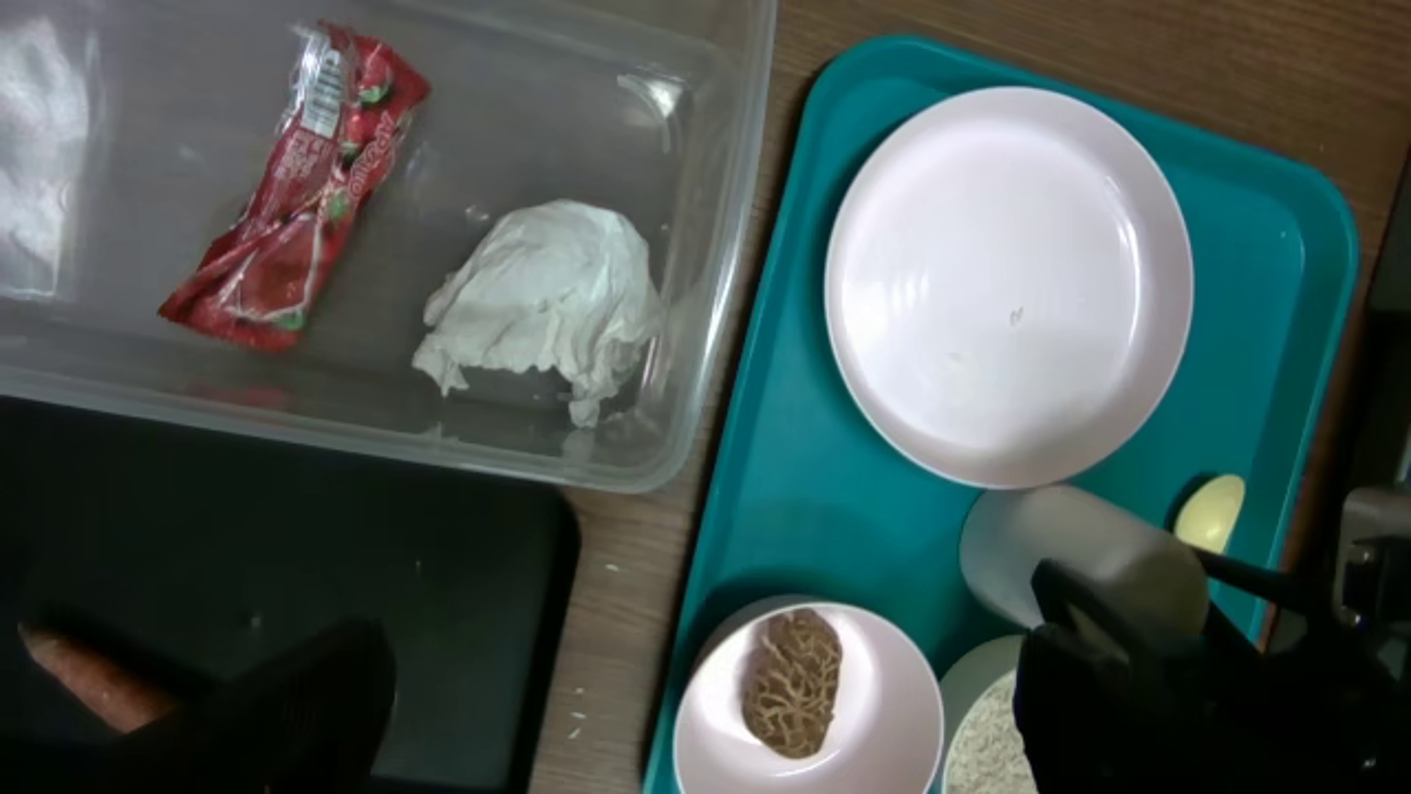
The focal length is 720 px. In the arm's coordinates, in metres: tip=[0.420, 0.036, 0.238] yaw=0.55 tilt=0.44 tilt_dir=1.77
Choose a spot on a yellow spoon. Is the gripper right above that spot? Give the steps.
Yellow spoon: pixel (1207, 517)
Going straight down, the gripper lands at: (635, 481)
Error right in the picture ≈ 0.299 m
Error up in the picture ≈ -0.038 m
Picture right, in the arm's axes = (cos(yaw), sin(yaw)) = (cos(0.55), sin(0.55)) = (0.853, 0.523)
Picture up, in the arm's axes = (-sin(yaw), cos(yaw)) = (-0.523, 0.853)
Move = error right · picture right + error up · picture up = 0.299 · (0.853, 0.523) + (-0.038) · (-0.523, 0.853) = (0.275, 0.124) m
Target = tip + move = (0.420, 0.036) + (0.275, 0.124) = (0.695, 0.160) m
Length of the move = √(0.275² + 0.124²) = 0.302 m
Lined up (within 0.02 m)? 0.302 ≥ 0.02, so no
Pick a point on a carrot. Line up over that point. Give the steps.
Carrot: pixel (115, 693)
Going straight down, the gripper lands at: (635, 481)
Error right in the picture ≈ -0.212 m
Error up in the picture ≈ -0.100 m
Picture right, in the arm's axes = (cos(yaw), sin(yaw)) = (cos(0.55), sin(0.55)) = (0.853, 0.523)
Picture up, in the arm's axes = (-sin(yaw), cos(yaw)) = (-0.523, 0.853)
Move = error right · picture right + error up · picture up = -0.212 · (0.853, 0.523) + (-0.100) · (-0.523, 0.853) = (-0.129, -0.196) m
Target = tip + move = (0.420, 0.036) + (-0.129, -0.196) = (0.291, -0.160) m
Length of the move = √((-0.129)² + (-0.196)²) = 0.235 m
Lined up before moving (within 0.02 m)? 0.235 ≥ 0.02, so no
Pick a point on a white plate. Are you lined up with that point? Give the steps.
White plate: pixel (1010, 287)
Going straight down, the gripper lands at: (635, 481)
Error right in the picture ≈ 0.191 m
Error up in the picture ≈ 0.078 m
Picture right, in the arm's axes = (cos(yaw), sin(yaw)) = (cos(0.55), sin(0.55)) = (0.853, 0.523)
Picture up, in the arm's axes = (-sin(yaw), cos(yaw)) = (-0.523, 0.853)
Move = error right · picture right + error up · picture up = 0.191 · (0.853, 0.523) + 0.078 · (-0.523, 0.853) = (0.122, 0.166) m
Target = tip + move = (0.420, 0.036) + (0.122, 0.166) = (0.542, 0.202) m
Length of the move = √(0.122² + 0.166²) = 0.206 m
Lined up (within 0.02 m)? 0.206 ≥ 0.02, so no
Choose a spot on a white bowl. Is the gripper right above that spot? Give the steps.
White bowl: pixel (878, 757)
Going straight down, the gripper lands at: (635, 481)
Error right in the picture ≈ 0.118 m
Error up in the picture ≈ -0.145 m
Picture right, in the arm's axes = (cos(yaw), sin(yaw)) = (cos(0.55), sin(0.55)) = (0.853, 0.523)
Picture up, in the arm's axes = (-sin(yaw), cos(yaw)) = (-0.523, 0.853)
Move = error right · picture right + error up · picture up = 0.118 · (0.853, 0.523) + (-0.145) · (-0.523, 0.853) = (0.176, -0.062) m
Target = tip + move = (0.420, 0.036) + (0.176, -0.062) = (0.596, -0.026) m
Length of the move = √(0.176² + (-0.062)²) = 0.187 m
Lined up (within 0.02 m)? 0.187 ≥ 0.02, so no
